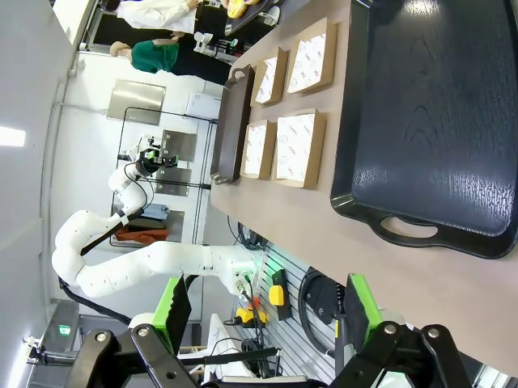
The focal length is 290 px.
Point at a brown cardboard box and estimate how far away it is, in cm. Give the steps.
Pixel: (256, 159)
Edge pixels: (254, 178), (262, 121)
Size in pixels = √((262 - 254)² + (178 - 121)²) = 58 px
Physical size ≈ 14.5 cm
Depth = focal length × physical size / size in pixels = 290 × 14.5 / 58 = 72.5 cm
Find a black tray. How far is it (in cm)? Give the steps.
Pixel: (235, 111)
Edge pixels: (222, 183), (242, 69)
Size in pixels = √((242 - 222)² + (183 - 69)²) = 116 px
Physical size ≈ 39.7 cm
Depth = focal length × physical size / size in pixels = 290 × 39.7 / 116 = 99.2 cm
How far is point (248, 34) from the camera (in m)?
2.25
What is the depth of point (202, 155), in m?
4.05
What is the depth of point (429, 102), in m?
0.30
